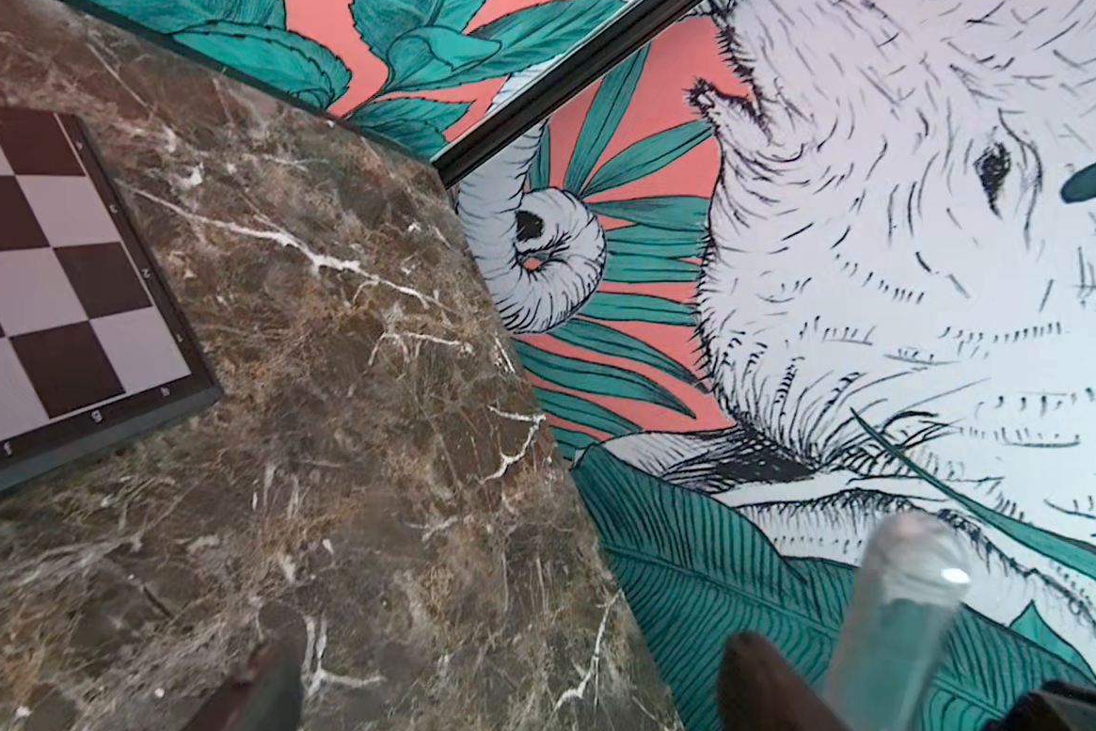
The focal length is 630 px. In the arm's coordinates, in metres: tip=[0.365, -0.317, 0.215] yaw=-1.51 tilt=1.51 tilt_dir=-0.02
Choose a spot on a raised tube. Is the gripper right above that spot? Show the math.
Raised tube: pixel (893, 634)
Where the gripper would land: below the image
Offset right in the image: about 0.027 m
Offset up in the image: about -0.002 m
Image right, in the arm's axes = (cos(yaw), sin(yaw)) = (cos(-1.51), sin(-1.51)) = (0.061, -0.998)
Image up, in the arm's axes = (-sin(yaw), cos(yaw)) = (0.998, 0.061)
Move = offset right * image right + offset up * image up = 0.027 * (0.061, -0.998) + (-0.002) * (0.998, 0.061) = (0.000, -0.027) m
Target = tip + move = (0.365, -0.317) + (0.000, -0.027) = (0.365, -0.344) m
Length of the move = sqrt(0.000^2 + (-0.027)^2) = 0.027 m
Lined up (within 0.02 m)? 0.027 >= 0.02, so no
